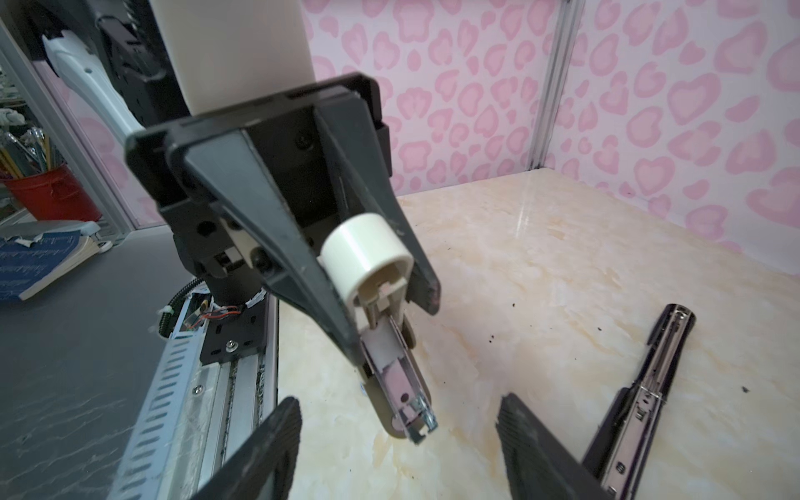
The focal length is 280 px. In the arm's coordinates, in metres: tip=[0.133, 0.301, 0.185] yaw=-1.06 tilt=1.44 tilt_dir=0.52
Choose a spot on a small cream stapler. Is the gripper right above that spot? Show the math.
Small cream stapler: pixel (366, 251)
Where the gripper would land: (394, 410)
Offset right in the picture ≈ -0.004 m
Offset up in the picture ≈ 0.008 m
Picture right, in the arm's axes = (cos(yaw), sin(yaw)) = (cos(-1.06), sin(-1.06)) = (0.489, -0.872)
Picture up, in the arm's axes = (-sin(yaw), cos(yaw)) = (0.872, 0.489)
Move = offset right × picture right + offset up × picture up = -0.004 × (0.489, -0.872) + 0.008 × (0.872, 0.489) = (0.005, 0.007) m
Goal = tip + move = (0.133, 0.301) + (0.005, 0.007) = (0.138, 0.308) m
Distance to move = √(0.005² + 0.007²) = 0.009 m
Lined up (within 0.02 m)? 0.009 < 0.02, so yes
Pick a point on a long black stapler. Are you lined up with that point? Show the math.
Long black stapler: pixel (641, 398)
Where the gripper would land: (394, 410)
Offset right in the picture ≈ 0.212 m
Offset up in the picture ≈ 0.085 m
Picture right, in the arm's axes = (cos(yaw), sin(yaw)) = (cos(-1.06), sin(-1.06)) = (0.489, -0.872)
Picture up, in the arm's axes = (-sin(yaw), cos(yaw)) = (0.872, 0.489)
Move = offset right × picture right + offset up × picture up = 0.212 × (0.489, -0.872) + 0.085 × (0.872, 0.489) = (0.178, -0.143) m
Goal = tip + move = (0.133, 0.301) + (0.178, -0.143) = (0.311, 0.158) m
Distance to move = √(0.178² + (-0.143)²) = 0.228 m
Lined up (within 0.02 m)? 0.228 ≥ 0.02, so no
